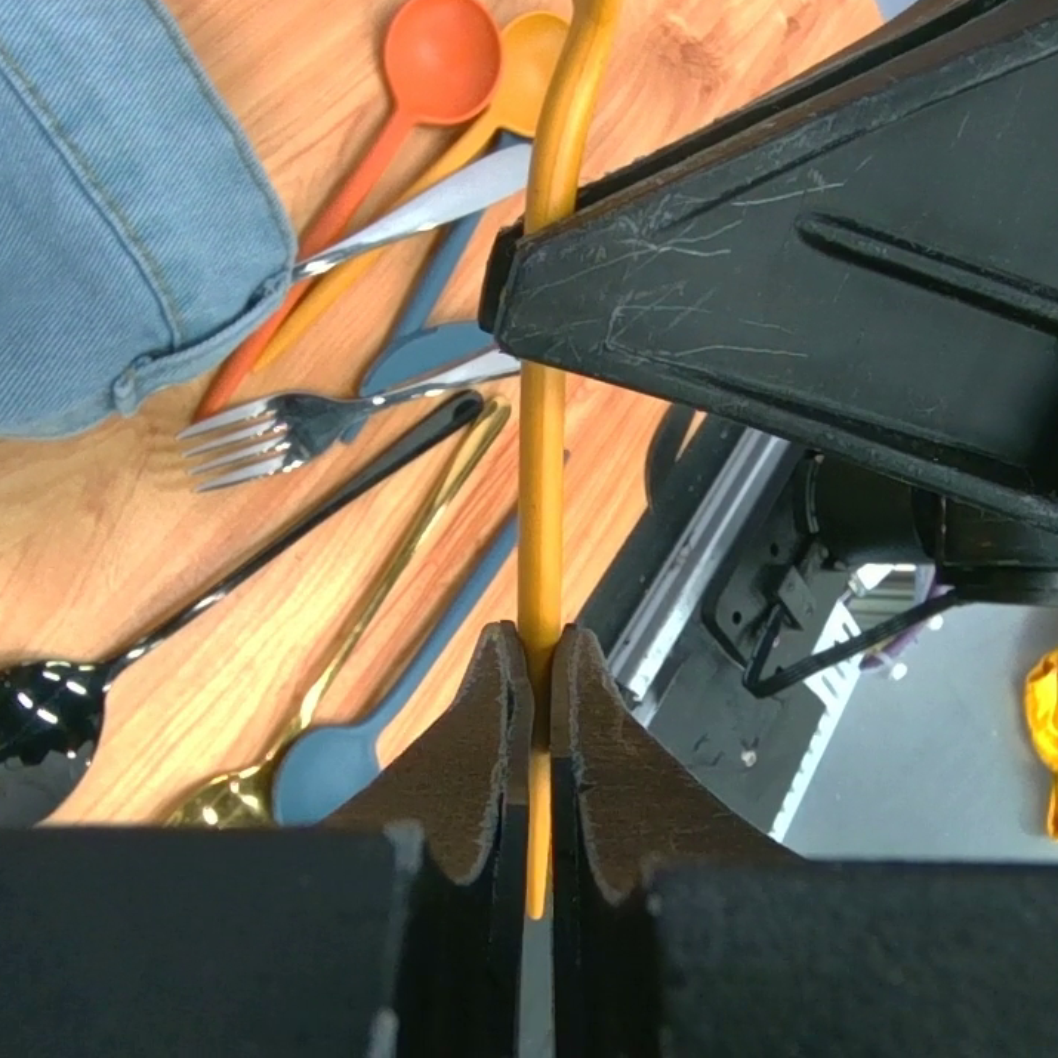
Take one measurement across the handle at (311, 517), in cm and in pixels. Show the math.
True span ~ 15.1 cm
Endpoints: (111, 660), (480, 397)
Span in pixels = sqrt((480 - 111)**2 + (660 - 397)**2) = 453 px
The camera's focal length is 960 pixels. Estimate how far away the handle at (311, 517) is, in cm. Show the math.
Distance from the camera = focal length * true span / span in pixels = 960 * 15.1 / 453 = 32.0 cm
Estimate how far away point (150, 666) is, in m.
0.276
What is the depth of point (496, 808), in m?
0.080
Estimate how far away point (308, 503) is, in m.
0.308
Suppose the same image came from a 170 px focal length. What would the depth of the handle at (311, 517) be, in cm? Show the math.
Distance from the camera = focal length * true span / span in pixels = 170 * 15.1 / 453 = 5.7 cm
